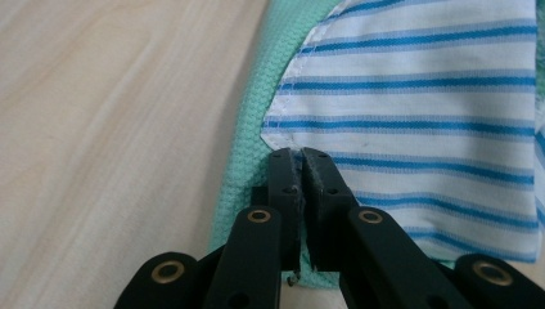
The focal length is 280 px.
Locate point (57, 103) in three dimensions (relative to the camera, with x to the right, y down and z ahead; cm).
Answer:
(-9.3, -2.2, 12.0)

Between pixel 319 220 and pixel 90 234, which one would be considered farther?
pixel 90 234

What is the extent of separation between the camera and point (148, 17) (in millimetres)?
136

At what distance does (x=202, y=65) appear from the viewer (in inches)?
5.15

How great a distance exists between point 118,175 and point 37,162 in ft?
0.11

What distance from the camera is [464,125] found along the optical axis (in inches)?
3.98

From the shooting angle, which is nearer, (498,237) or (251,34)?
(498,237)

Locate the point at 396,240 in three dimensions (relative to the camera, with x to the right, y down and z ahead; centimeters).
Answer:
(2.7, 1.9, 6.1)

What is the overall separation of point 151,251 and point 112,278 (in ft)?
0.05

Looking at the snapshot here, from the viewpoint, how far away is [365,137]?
0.10m

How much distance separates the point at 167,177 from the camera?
0.379ft

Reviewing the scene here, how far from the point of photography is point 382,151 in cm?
10.3

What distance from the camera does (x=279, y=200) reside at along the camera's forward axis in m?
0.07

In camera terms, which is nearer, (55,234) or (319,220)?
(319,220)

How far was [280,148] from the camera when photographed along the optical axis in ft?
0.33

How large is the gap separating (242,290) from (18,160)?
118mm

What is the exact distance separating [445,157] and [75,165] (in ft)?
0.47

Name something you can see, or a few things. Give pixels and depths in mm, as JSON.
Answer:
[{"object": "striped cloth", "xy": [417, 121], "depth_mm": 105}, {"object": "green cloth", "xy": [251, 140], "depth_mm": 99}]
